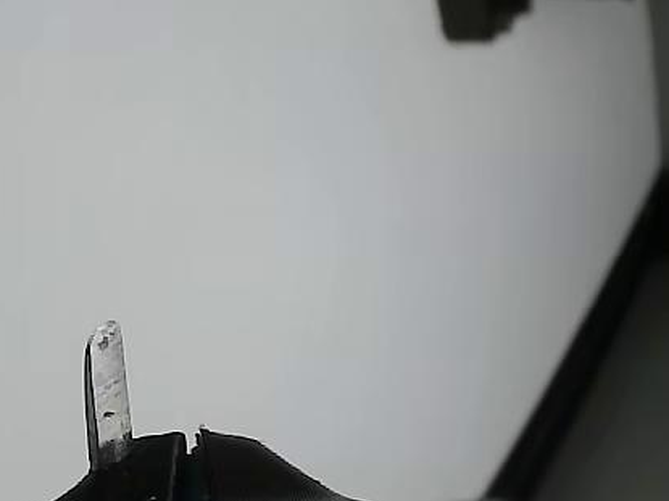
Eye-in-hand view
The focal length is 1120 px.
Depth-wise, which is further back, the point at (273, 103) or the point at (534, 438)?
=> the point at (534, 438)
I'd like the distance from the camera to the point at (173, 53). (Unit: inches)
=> 13.6 inches
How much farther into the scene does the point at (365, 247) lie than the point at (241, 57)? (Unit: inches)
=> 4.1 inches
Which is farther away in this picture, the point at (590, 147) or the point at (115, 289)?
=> the point at (590, 147)
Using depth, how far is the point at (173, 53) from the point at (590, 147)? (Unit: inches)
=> 19.7 inches
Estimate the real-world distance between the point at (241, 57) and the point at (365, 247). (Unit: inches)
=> 5.1 inches
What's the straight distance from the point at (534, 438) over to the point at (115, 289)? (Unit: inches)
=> 19.8 inches
